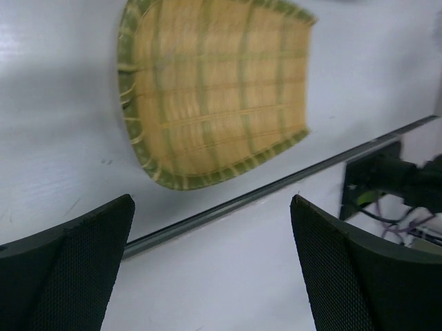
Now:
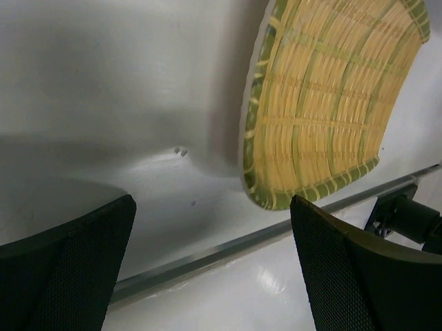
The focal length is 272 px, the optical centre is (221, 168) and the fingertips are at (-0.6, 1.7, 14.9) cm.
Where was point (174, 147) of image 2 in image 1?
[99, 159]
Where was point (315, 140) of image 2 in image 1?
[230, 128]
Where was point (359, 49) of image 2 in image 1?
[244, 48]
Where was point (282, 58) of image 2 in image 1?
[165, 77]
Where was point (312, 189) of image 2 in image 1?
[229, 169]
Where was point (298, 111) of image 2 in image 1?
[202, 110]
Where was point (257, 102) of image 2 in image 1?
[136, 118]
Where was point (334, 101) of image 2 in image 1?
[239, 93]
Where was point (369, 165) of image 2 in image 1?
[295, 137]
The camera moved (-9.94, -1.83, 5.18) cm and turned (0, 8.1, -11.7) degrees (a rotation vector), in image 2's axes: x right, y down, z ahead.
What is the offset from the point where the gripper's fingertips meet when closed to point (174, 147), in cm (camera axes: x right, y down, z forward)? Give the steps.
In image 1: (99, 159)
Lens distortion: small
Corrected for the turn = (99, 159) rotated by (0, -8.1, 11.7) degrees = (54, 128)
Parallax in x = 54 - 174 = -120 px
Pixels from centre = 54 - 221 = -167 px
Depth = (focal length · move right - pixels from centre · move ahead) / parallax = (272 · (-9.94) - (-167) · 5.18) / (-120) = (-2703.68 - (-865.06)) / (-120) = -1838.62 / (-120) = 15.3 cm
Right of the camera = (x - centre x) · depth / focal length = (174 - 221) · 15.3 / 272 = -2.6 cm
Down from the camera = (y - centre y) · depth / focal length = (147 - 168) · 15.3 / 272 = -1.2 cm
Offset = (right, down, depth) - fingertips = (-2.6, -1.2, 15.3) - (-0.6, 1.7, 14.9) = (-2.0, -2.9, 0.4) cm
Is that point where the fingertips would close? no
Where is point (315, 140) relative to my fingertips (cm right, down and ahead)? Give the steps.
In image 1: (230, 128)
Lens distortion: small
Corrected for the turn = (230, 128) rotated by (0, -8.1, 11.7) degrees = (200, 127)
Parallax in x = 200 - 315 = -115 px
Pixels from centre = 200 - 221 = -21 px
Depth = (focal length · move right - pixels from centre · move ahead) / parallax = (272 · (-9.94) - (-21) · 5.18) / (-115) = (-2703.68 - (-108.78)) / (-115) = -2594.9 / (-115) = 22.6 cm
Right of the camera = (x - centre x) · depth / focal length = (315 - 221) · 22.6 / 272 = 7.8 cm
Down from the camera = (y - centre y) · depth / focal length = (140 - 168) · 22.6 / 272 = -2.3 cm
Offset = (right, down, depth) - fingertips = (7.8, -2.3, 22.6) - (-0.6, 1.7, 14.9) = (8.4, -4.0, 7.7) cm
Is that point where the fingertips would close? no
